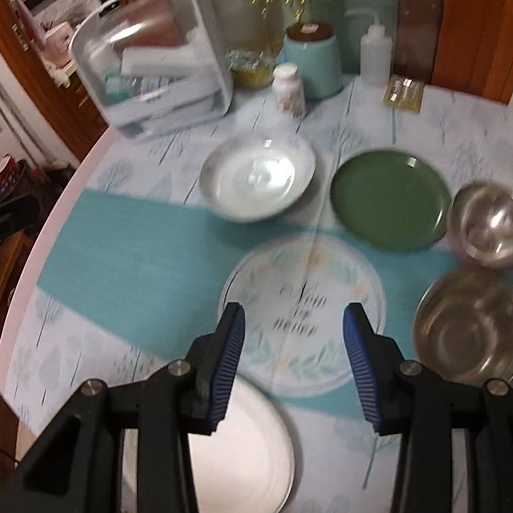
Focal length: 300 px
The physical width of the large white plate at (x=255, y=176) comes out to 18.2 centimeters.
In the comparison between the large steel bowl at (x=491, y=233) and the large white plate at (x=255, y=176), the closer to the camera is the large steel bowl.
